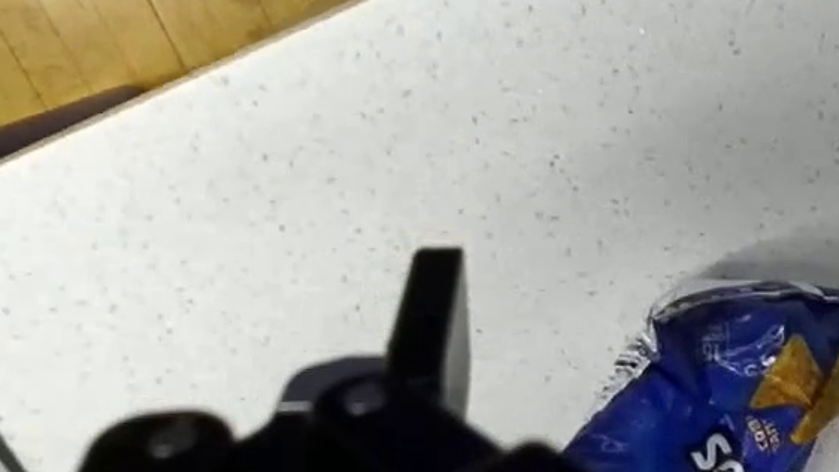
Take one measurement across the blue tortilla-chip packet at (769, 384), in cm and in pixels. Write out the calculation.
Physical size ≈ 7.4 cm
Edges: (673, 299), (822, 431)
Size in pixels = √((822 - 673)² + (431 - 299)²) = 199 px
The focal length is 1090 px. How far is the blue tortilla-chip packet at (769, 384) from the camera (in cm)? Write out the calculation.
Distance = focal length × physical size / size in pixels = 1090 × 7.4 / 199 = 40.5 cm
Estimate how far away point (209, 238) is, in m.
0.46
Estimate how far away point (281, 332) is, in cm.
46.8
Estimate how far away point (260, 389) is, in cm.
47.6
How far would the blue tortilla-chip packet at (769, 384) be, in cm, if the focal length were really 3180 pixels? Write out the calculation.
Distance = focal length × physical size / size in pixels = 3180 × 7.4 / 199 = 118.3 cm
